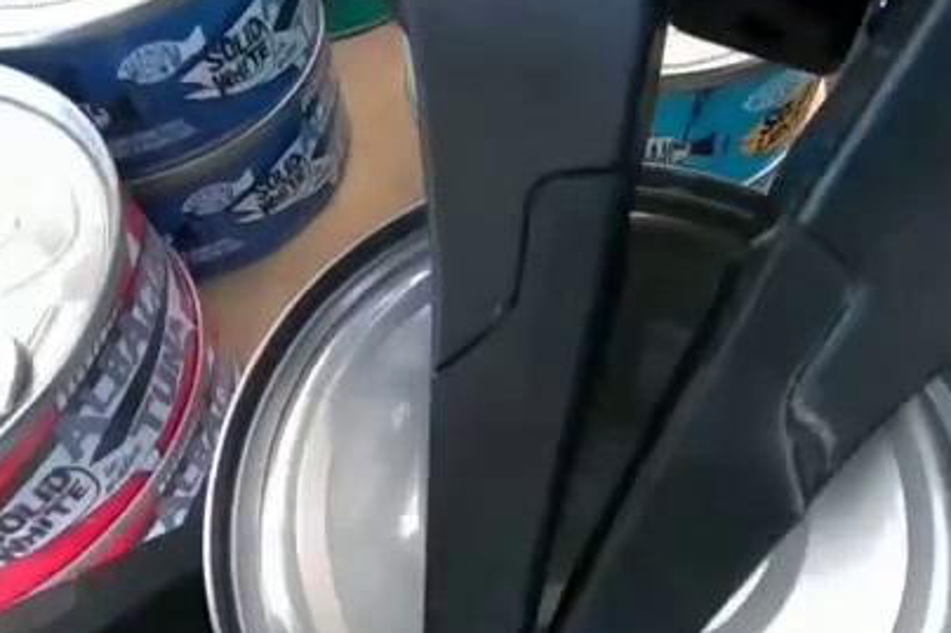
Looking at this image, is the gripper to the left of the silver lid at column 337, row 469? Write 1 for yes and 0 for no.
0
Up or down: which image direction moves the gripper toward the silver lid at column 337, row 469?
up
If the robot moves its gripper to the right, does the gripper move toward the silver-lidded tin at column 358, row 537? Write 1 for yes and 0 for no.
0
